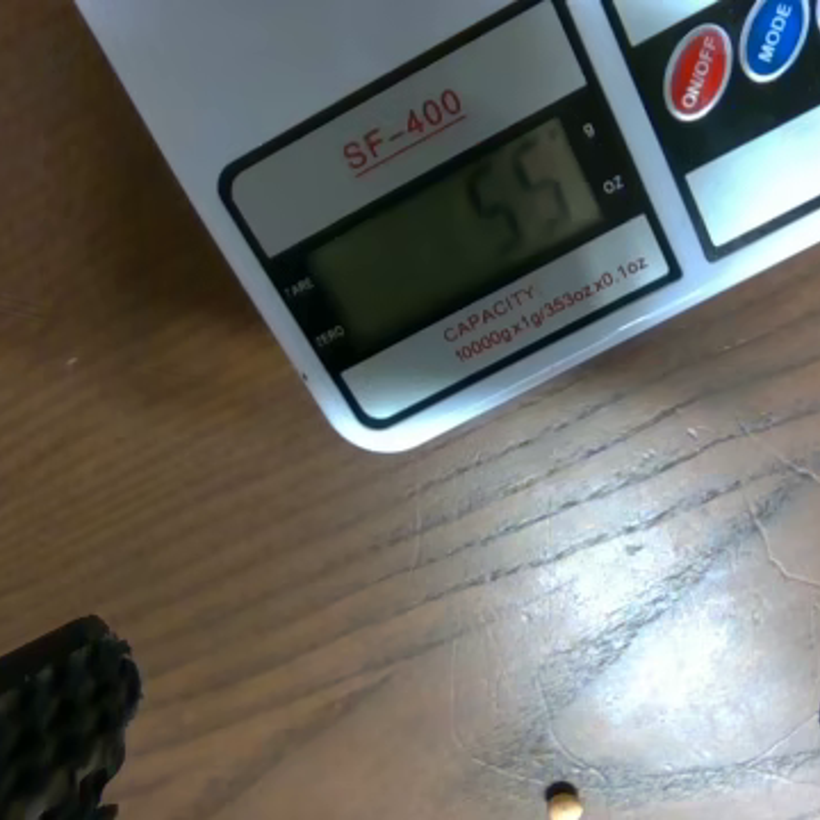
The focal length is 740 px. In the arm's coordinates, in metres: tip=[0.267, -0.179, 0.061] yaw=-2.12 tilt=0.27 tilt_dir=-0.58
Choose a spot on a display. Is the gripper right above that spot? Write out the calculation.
Display: pixel (509, 206)
Where the gripper would land: (478, 500)
Gap right in the image ≈ 0.005 m
Gap up in the image ≈ 0.063 m
Image right, in the arm's axes = (cos(yaw), sin(yaw)) = (cos(-2.12), sin(-2.12)) = (-0.522, -0.853)
Image up, in the arm's axes = (-sin(yaw), cos(yaw)) = (0.853, -0.522)
Move = gap right * image right + gap up * image up = 0.005 * (-0.522, -0.853) + 0.063 * (0.853, -0.522) = (0.051, -0.037) m
Goal = tip + move = (0.267, -0.179) + (0.051, -0.037) = (0.318, -0.216) m
Distance to move = sqrt(0.051^2 + (-0.037)^2) = 0.063 m
Lined up (within 0.02 m)? 0.063 >= 0.02, so no
